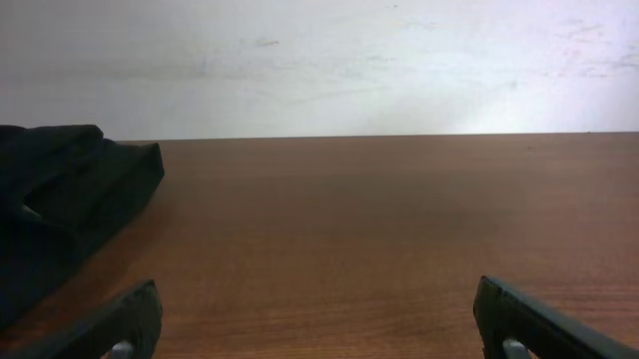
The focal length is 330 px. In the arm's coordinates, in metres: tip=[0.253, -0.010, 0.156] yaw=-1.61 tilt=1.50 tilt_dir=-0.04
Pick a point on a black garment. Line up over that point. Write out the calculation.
Black garment: pixel (81, 179)
Where the gripper would land: below the picture
Gap right in the picture ≈ -0.240 m
Gap up in the picture ≈ 0.215 m
Picture right, in the arm's axes = (cos(yaw), sin(yaw)) = (cos(-1.61), sin(-1.61)) = (-0.039, -0.999)
Picture up, in the arm's axes = (-sin(yaw), cos(yaw)) = (0.999, -0.039)
Move = gap right × picture right + gap up × picture up = -0.240 × (-0.039, -0.999) + 0.215 × (0.999, -0.039) = (0.224, 0.231) m
Goal = tip + move = (0.253, -0.010) + (0.224, 0.231) = (0.477, 0.221) m
Distance to move = √(0.224² + 0.231²) = 0.322 m
Lined up already (within 0.02 m)? 0.322 ≥ 0.02, so no
